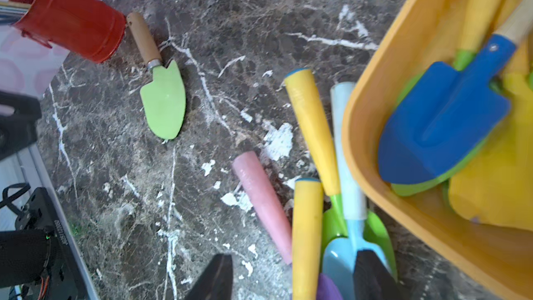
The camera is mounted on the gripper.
If the picture were rotated 90 degrees to the left, would the blue shovel at (448, 119) sit below or above the yellow shovel at (530, 171)?
=> Below
Turn this picture upside down. Is the yellow shovel at (530, 171) then on the right or left of the blue shovel at (448, 119)?
=> Left
